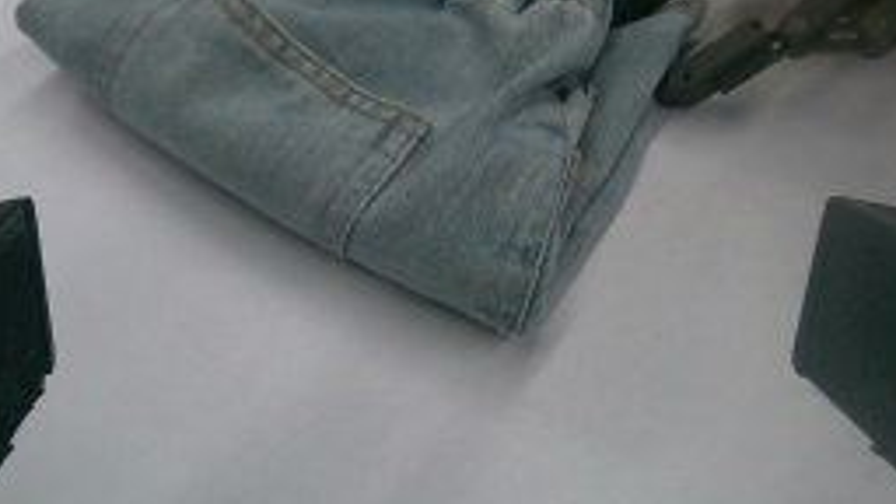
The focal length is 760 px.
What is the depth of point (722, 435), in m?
0.20
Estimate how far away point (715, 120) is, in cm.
28.0
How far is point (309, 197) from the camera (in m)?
0.21
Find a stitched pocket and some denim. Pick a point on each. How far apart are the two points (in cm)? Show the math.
Stitched pocket: at (208, 75), depth ≈ 22.8 cm
Denim: at (341, 33), depth ≈ 23.4 cm
Difference across the image ≈ 4.2 cm
Depth difference = 23.4 − 22.8 = 0.6 cm
Distance = √(difference across the image² + depth difference²) = √(4.2² + 0.6²) = 4.2 cm
